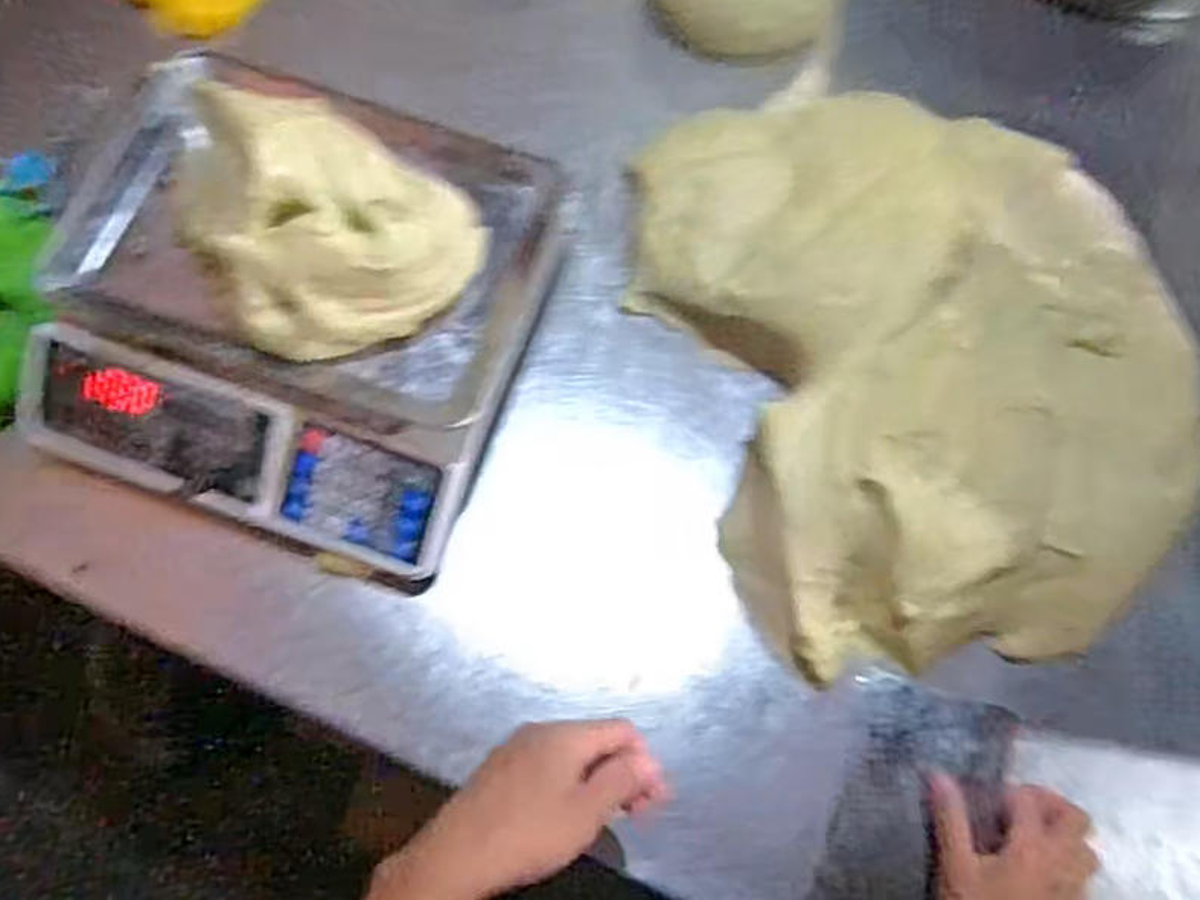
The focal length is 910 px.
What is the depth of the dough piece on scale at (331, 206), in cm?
64.2
